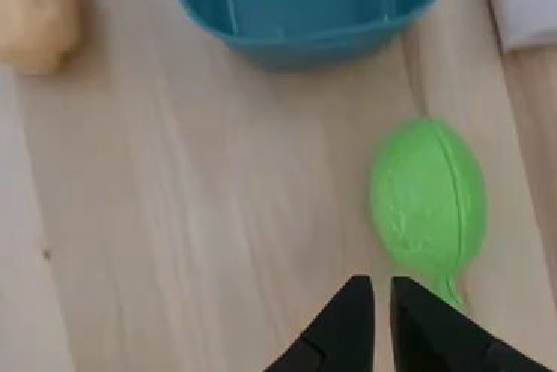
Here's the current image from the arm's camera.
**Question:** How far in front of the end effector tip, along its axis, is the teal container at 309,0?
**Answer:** 0.161 m

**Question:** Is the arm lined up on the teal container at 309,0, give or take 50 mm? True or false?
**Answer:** false

